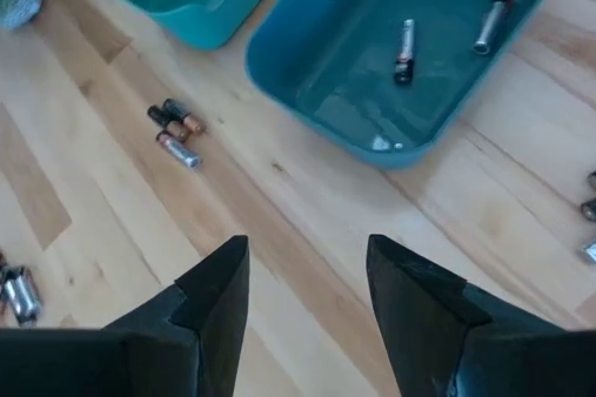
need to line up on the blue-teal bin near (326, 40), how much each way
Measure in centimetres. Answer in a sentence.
Getting the TCP in line with the blue-teal bin near (326, 40) takes 3.8 centimetres to the right and 6.1 centimetres up.

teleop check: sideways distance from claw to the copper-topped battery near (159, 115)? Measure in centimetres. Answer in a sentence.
I need to move sideways to line up with the copper-topped battery near (159, 115), and the move is 11.7 centimetres to the left.

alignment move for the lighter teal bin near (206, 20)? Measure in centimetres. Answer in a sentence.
In the plane perpendicular to the gripper's axis, the tool must move to align with the lighter teal bin near (206, 20) by 6.5 centimetres to the left and 7.7 centimetres up.

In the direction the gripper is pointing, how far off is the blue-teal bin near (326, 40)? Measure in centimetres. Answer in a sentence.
Along where the gripper points, the separation between its tips and the blue-teal bin near (326, 40) is 25.7 centimetres.

